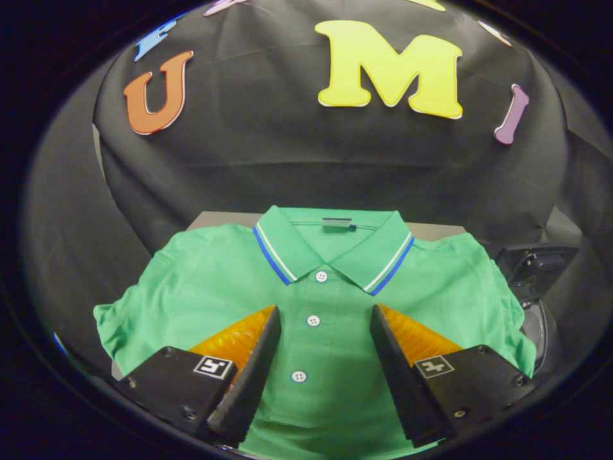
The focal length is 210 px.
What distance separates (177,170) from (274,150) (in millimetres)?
328

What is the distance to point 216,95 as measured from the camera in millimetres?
364

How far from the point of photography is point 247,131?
17.47 inches

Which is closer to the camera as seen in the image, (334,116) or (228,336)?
(228,336)

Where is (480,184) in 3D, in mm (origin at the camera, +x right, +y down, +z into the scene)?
(558, -177, 476)

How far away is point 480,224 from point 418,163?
0.43 metres

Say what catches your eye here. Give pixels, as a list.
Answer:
- green polo shirt (324, 300)
- grey desk (221, 220)

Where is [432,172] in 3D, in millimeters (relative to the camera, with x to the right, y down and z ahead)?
(350, -190, 484)

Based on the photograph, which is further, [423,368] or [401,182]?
[401,182]

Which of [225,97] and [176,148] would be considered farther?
[176,148]

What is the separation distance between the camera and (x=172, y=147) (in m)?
0.47

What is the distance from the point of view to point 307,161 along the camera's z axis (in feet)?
1.64

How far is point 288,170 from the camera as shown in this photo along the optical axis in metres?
0.52

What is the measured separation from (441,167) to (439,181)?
2.11 inches

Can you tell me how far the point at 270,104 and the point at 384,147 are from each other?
0.30 meters

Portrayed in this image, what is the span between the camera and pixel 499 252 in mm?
592

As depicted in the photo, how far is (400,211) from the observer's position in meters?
0.59

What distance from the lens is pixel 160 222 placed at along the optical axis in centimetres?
69.6
